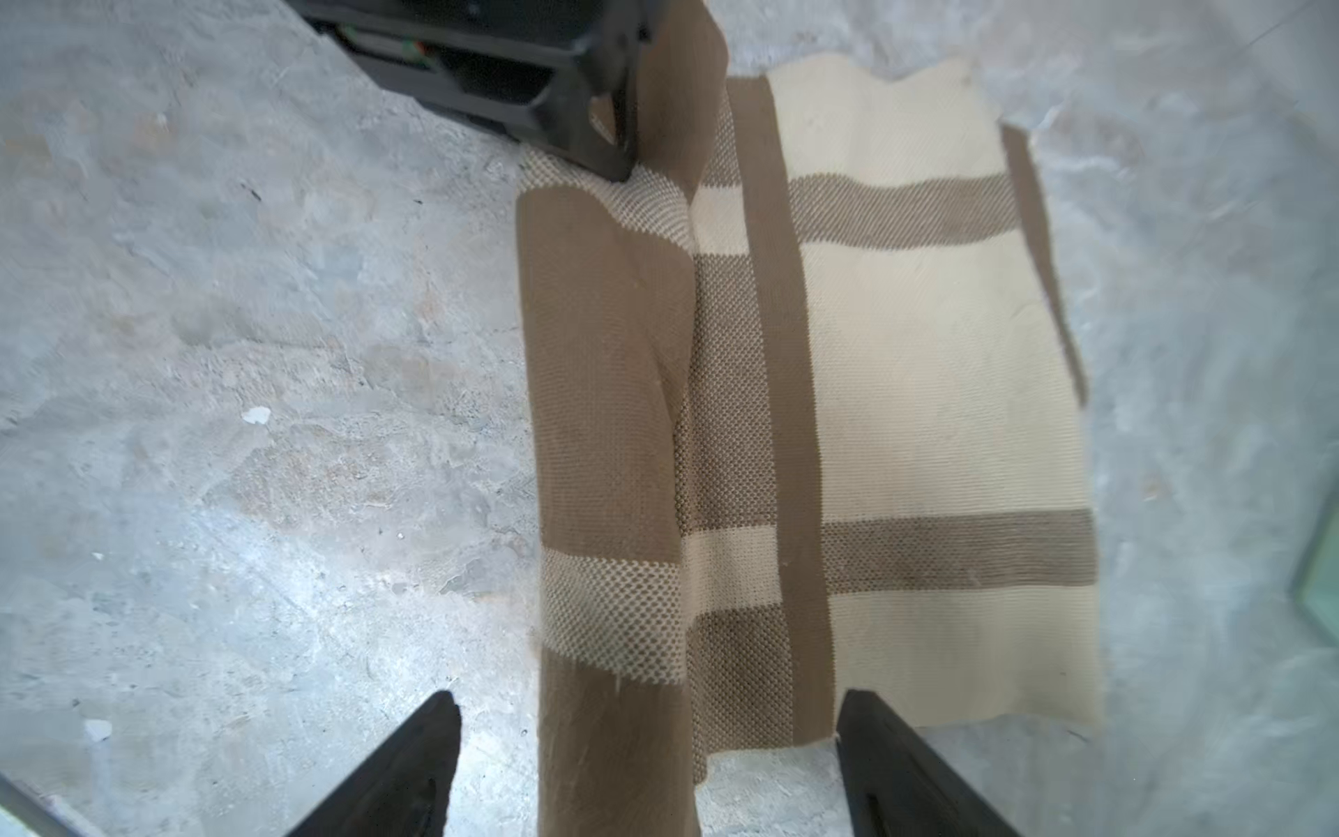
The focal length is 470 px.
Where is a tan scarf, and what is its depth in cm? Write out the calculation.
Pixel: (816, 518)
Opposite edges: (794, 63), (819, 739)
Size in the image = √((819 - 794)² + (739 - 63)²) = 676 px
Physical size ≈ 31.4 cm
Distance from the camera = focal length · physical size / size in the image = 470 · 31.4 / 676 = 21.8 cm
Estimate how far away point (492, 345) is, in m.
0.200
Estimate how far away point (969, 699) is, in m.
0.228
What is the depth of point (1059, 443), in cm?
25.7
